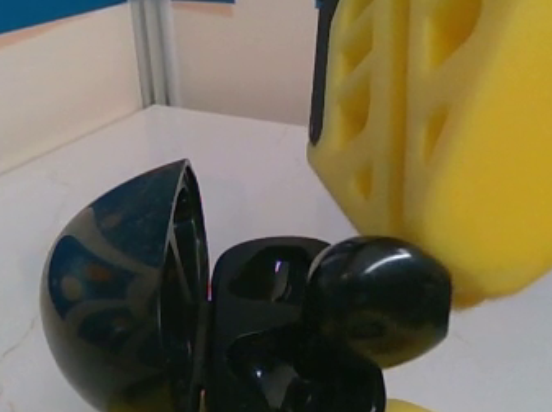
To push the black earbud at 377,298 toward the lid, which side of the black earbud at 377,298 does my hand go on, right or left, from the camera's view?
Right.
If the arm was aimed at the lid but stopped at the black earbud at 377,298, on which side of its target did it miss, right or left?
Right.
